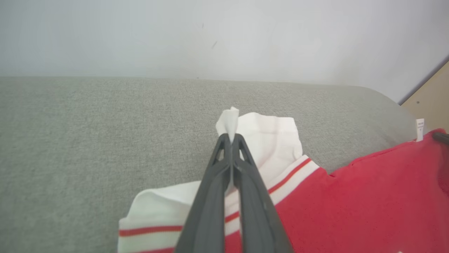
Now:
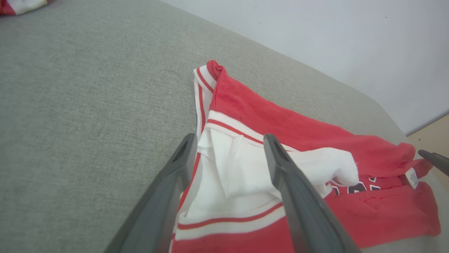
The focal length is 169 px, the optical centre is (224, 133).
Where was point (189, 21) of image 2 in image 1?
[83, 128]
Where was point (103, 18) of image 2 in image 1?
out of view
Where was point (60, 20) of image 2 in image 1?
out of view
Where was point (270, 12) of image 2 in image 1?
[223, 38]
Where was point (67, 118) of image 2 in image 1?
out of view
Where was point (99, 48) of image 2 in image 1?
out of view
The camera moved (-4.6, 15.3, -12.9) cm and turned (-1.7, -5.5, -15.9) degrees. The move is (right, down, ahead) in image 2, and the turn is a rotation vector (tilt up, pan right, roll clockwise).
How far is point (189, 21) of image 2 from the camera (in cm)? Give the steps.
Match in image 1: (83, 128)
Lens distortion: small
Without the rotation = (83, 128) rotated by (1.7, 5.5, 15.9) degrees = (115, 90)
Shift in x = 115 - 189 = -74 px
Pixels from centre = 115 - 224 = -109 px
Depth = (focal length * move right - pixels from centre * move ahead) / shift = (169 * (-4.6) - (-109) * (-12.9)) / (-74) = (-777.4 - 1406.1) / (-74) = -2183.5 / (-74) = 29.5 cm
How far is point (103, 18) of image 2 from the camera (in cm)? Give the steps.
Match in image 1: out of view, so can't triangulate
Depth: about 20.0 cm
